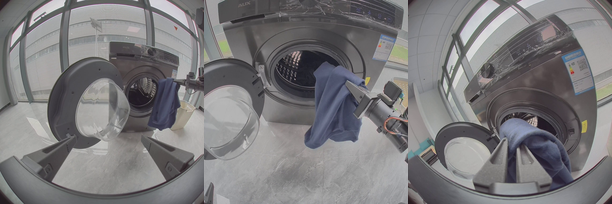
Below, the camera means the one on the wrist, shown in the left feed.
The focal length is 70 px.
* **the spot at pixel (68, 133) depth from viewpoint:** 21.6 cm
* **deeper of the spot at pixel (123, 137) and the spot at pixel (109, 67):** the spot at pixel (123, 137)
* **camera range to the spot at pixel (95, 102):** 26.1 cm
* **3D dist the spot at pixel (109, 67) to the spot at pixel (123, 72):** 20.3 cm
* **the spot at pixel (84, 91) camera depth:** 22.2 cm
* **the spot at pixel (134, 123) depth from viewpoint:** 62.9 cm
